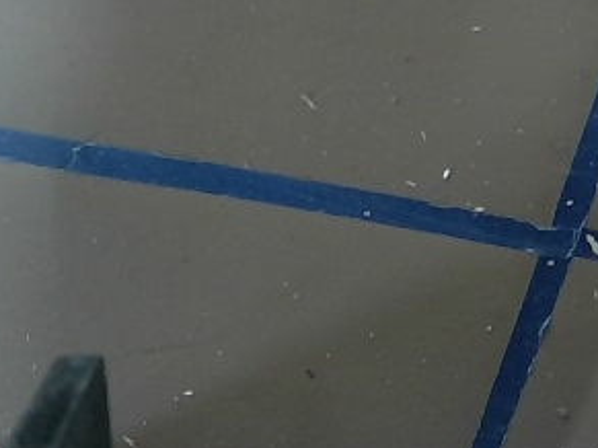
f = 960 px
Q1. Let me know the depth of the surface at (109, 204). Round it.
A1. Approx. 28 centimetres

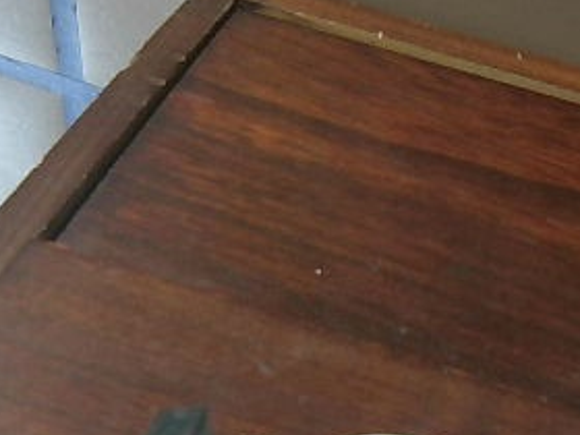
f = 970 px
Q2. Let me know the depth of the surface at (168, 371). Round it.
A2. Approx. 19 centimetres

